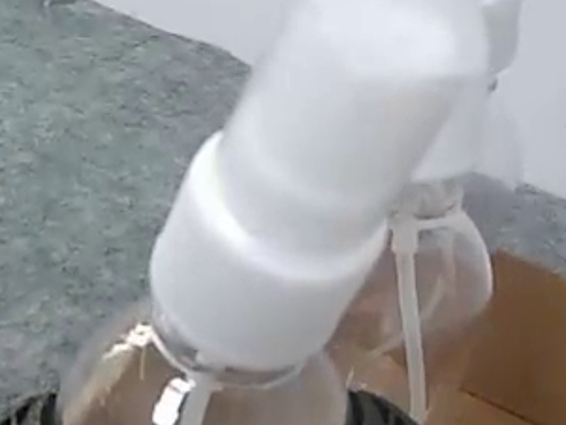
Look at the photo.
**Question:** Determine whether the spot at pixel (141,115) is positioned farther from the camera than the spot at pixel (83,202).
1) No 2) Yes
**Answer:** 2

**Question:** Determine whether the spot at pixel (188,72) is positioned farther from the camera than the spot at pixel (79,153).
1) No 2) Yes
**Answer:** 2

**Question:** Determine whether the spot at pixel (493,328) is positioned farther from the camera than the spot at pixel (87,204).
1) Yes 2) No
**Answer:** 2

**Question:** At what distance from the camera does the spot at pixel (563,294) appear?
1) 43.4 centimeters 2) 11.4 centimeters 3) 22.3 centimeters 4) 84.8 centimeters
**Answer:** 3

**Question:** From the spot at pixel (141,115), how far is the spot at pixel (493,328)?
1) 18.0 centimeters 2) 33.9 centimeters
**Answer:** 1

